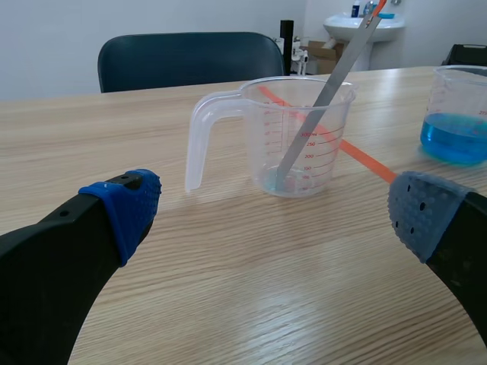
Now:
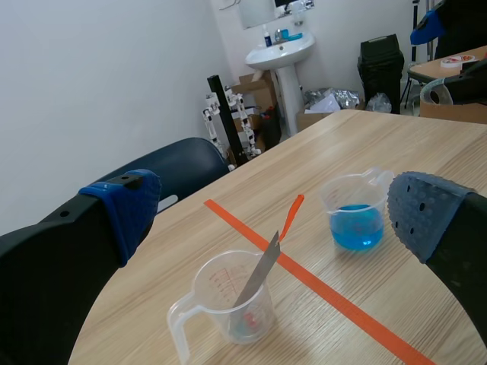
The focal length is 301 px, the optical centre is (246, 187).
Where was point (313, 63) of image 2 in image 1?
[393, 51]
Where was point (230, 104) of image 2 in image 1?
[293, 58]
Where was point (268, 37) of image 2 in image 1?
[357, 7]
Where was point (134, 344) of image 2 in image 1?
[129, 163]
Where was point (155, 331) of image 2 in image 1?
[160, 161]
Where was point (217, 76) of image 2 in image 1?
[292, 21]
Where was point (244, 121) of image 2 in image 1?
hidden
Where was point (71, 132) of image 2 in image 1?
[127, 13]
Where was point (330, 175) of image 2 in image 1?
[417, 103]
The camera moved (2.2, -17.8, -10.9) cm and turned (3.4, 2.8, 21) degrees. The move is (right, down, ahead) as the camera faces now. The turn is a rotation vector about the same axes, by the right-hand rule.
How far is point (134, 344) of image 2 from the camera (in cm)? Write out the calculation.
In image 1: (129, 163)
Lens distortion: small
Without the rotation = (129, 163) rotated by (-3.4, -2.8, -21) degrees = (114, 227)
Disparity in y = 227 - 344 = -117 px
Pixels from centre = 227 - 187 = 40 px
Depth = (focal length * move down - pixels from centre * move ahead) / disparity = (301 * (-17.8) - 40 * (-10.9)) / (-117) = (-5357.8 - (-436)) / (-117) = -4921.8 / (-117) = 42.1 cm
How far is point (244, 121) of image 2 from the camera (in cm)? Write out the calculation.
In image 1: hidden, so can't triangulate
Estimated depth ≈ 215.5 cm
